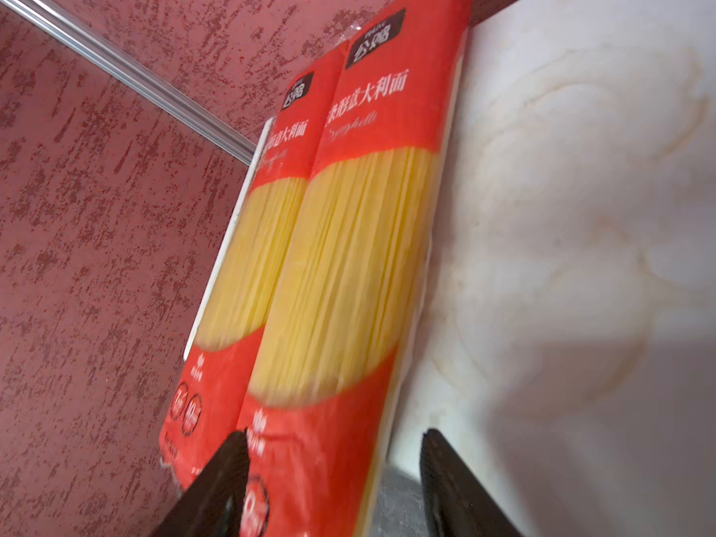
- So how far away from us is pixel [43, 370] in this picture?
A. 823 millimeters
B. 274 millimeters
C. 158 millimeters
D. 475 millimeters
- D.
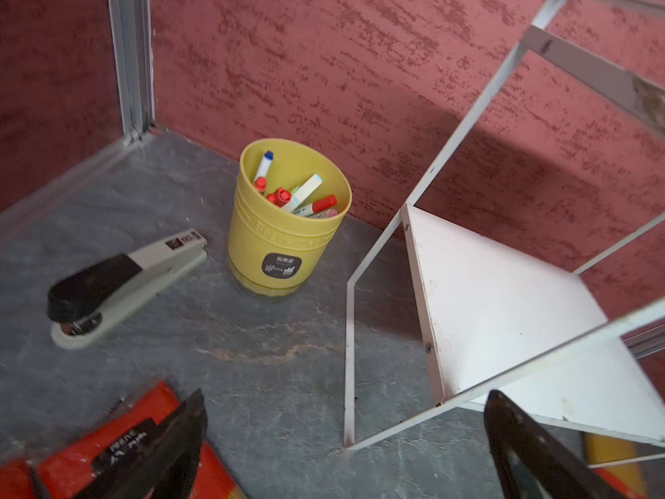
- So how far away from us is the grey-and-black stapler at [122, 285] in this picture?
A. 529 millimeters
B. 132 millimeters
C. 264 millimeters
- C.
